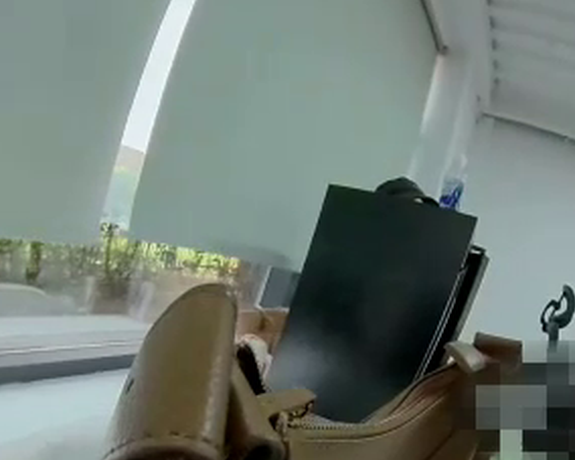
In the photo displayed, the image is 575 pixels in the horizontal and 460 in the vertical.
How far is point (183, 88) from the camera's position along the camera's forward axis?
68.4 cm

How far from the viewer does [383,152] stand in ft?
5.519

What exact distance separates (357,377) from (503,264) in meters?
2.605

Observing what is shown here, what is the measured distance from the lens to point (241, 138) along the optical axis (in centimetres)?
86.4

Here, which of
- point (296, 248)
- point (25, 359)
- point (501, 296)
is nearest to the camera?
point (25, 359)

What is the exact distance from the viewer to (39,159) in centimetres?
48.0

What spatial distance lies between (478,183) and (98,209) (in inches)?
123.52

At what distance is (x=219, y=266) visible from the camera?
3.715ft

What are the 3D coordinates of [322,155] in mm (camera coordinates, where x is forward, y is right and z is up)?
(1208, 133, 281)

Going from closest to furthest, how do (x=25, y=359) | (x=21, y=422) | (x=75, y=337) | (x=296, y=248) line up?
(x=21, y=422)
(x=25, y=359)
(x=75, y=337)
(x=296, y=248)

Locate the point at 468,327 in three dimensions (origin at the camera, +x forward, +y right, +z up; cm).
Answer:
(255.5, 166.7, -76.3)

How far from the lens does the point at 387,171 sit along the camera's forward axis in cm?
177.9

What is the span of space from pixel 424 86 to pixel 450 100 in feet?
0.766

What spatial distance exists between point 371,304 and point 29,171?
2.477ft

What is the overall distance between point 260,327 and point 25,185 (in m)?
0.746

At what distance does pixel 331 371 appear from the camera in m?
0.679

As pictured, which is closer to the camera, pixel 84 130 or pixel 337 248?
pixel 84 130

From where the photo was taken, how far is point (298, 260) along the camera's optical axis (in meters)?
1.237

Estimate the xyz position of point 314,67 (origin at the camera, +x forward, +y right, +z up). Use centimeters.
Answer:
(106.3, 10.3, 54.9)

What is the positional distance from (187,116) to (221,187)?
206mm

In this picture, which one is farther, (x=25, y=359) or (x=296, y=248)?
(x=296, y=248)

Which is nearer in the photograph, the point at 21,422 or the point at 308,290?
the point at 21,422

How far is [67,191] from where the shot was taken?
21.20 inches
